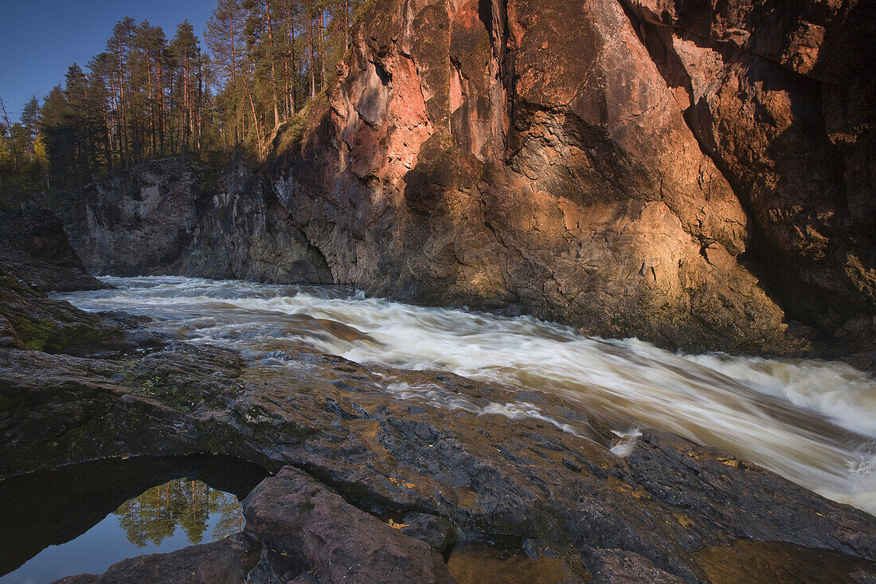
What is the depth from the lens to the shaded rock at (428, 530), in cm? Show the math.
Edge pixels: (405, 516), (453, 541)
Real size parallel to the image plane ≈ 31.4 cm
Size in the image = √((453 - 405)² + (541 - 516)²) = 54 px
Focal length ≈ 400 px
Depth = focal length × real size / size in the image = 400 × 31.4 / 54 = 232.6 cm
